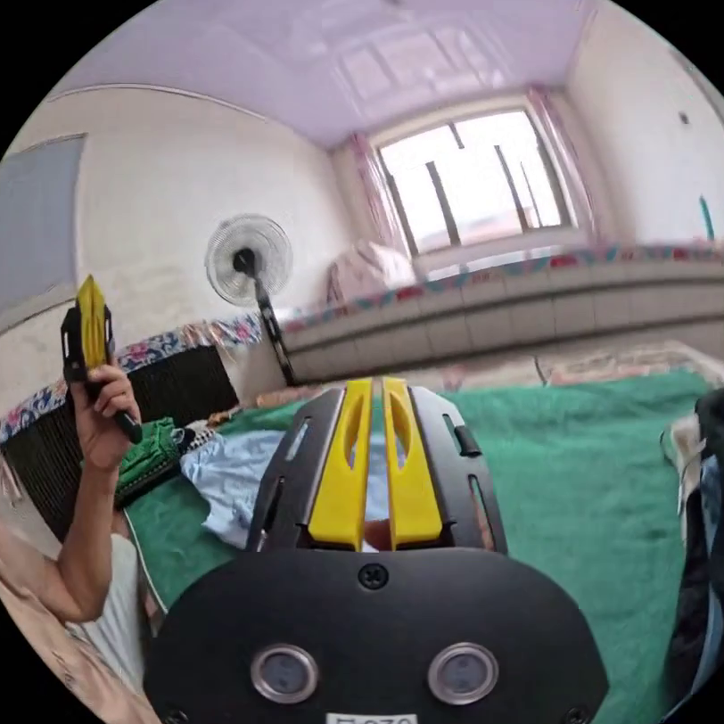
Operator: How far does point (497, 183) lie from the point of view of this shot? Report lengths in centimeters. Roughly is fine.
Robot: about 357 cm
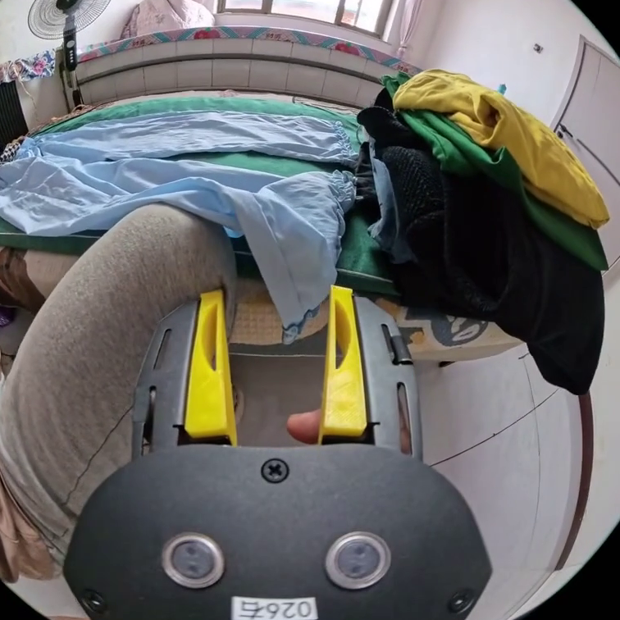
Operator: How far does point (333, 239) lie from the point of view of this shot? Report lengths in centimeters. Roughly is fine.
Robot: about 37 cm
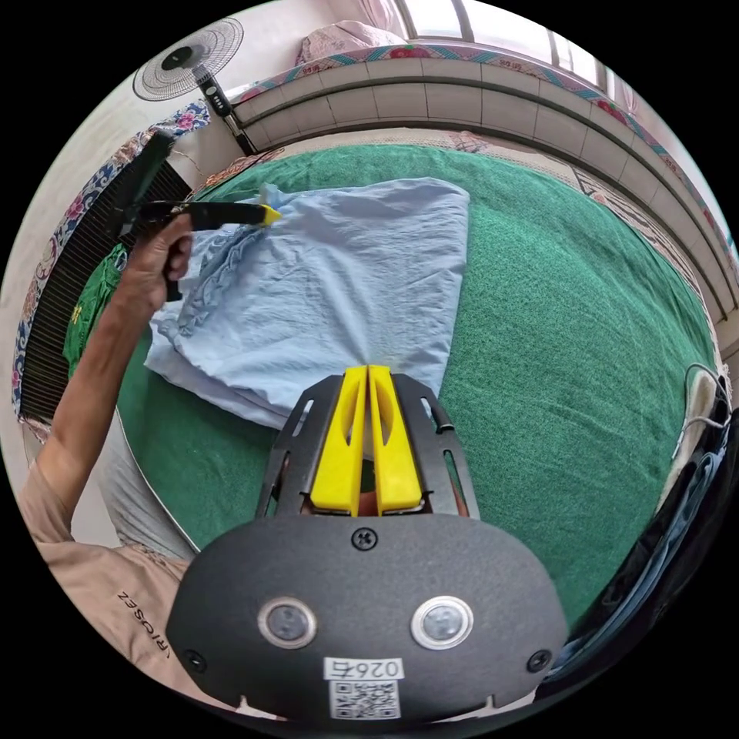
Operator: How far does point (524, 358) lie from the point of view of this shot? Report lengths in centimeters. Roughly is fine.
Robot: about 25 cm
